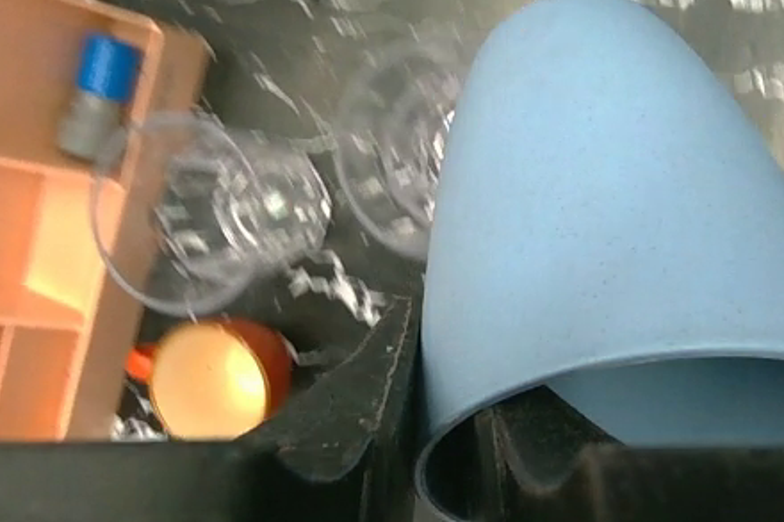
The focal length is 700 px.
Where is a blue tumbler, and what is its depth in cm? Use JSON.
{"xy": [628, 255], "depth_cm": 9.8}
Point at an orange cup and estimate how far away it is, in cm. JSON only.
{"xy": [220, 375], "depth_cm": 33.6}
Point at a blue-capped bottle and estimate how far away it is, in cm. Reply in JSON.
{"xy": [109, 66], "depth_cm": 36.5}
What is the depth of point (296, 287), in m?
0.379
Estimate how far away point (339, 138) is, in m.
0.366
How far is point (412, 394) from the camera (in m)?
0.102
